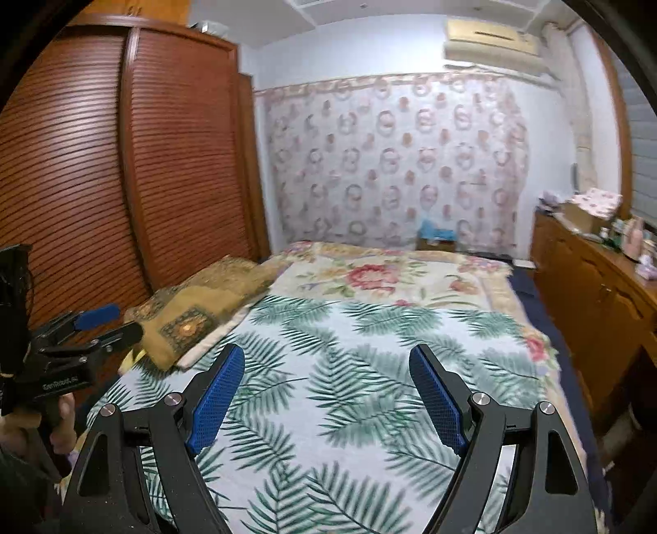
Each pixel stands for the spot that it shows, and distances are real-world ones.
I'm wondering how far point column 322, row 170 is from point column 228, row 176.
Approximately 1.05 m.
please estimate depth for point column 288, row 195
Approximately 2.26 m.
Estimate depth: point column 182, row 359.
Approximately 0.37 m.
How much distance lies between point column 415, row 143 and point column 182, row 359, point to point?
Approximately 2.04 m.
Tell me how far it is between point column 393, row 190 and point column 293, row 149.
Approximately 0.95 m.
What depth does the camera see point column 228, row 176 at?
Approximately 1.21 m.
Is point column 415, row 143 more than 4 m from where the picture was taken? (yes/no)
No.
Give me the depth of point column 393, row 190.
Approximately 1.95 m.
